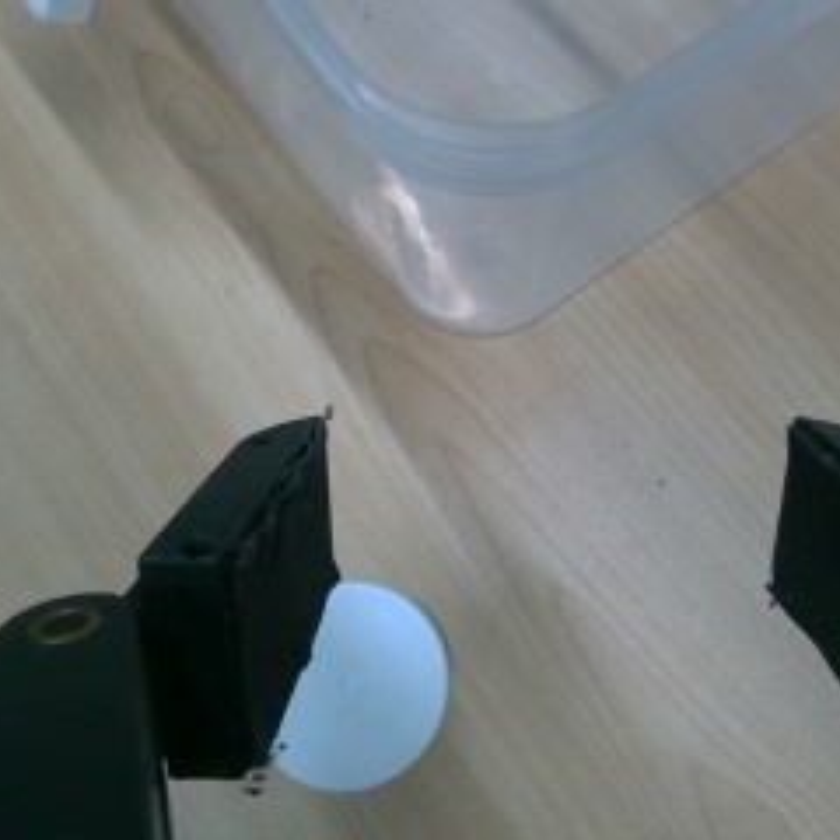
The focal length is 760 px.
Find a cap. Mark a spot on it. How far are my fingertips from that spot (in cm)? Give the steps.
Where the fingertips would meet: pixel (548, 463), depth ≈ 11.2 cm
Cap: pixel (362, 687), depth ≈ 15.2 cm
Ahead = object depth - fingertip depth = 15.2 - 11.2 = 4.0 cm
Right of the fingertips ≈ -3.4 cm
Down from the fingertips ≈ 4.7 cm
Total distance = √(ahead² + right² + down²) = √(4.0² + (-3.4)² + 4.7²) = 7.0 cm
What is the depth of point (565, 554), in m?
0.210
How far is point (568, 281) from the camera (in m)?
0.229
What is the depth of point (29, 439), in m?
0.213
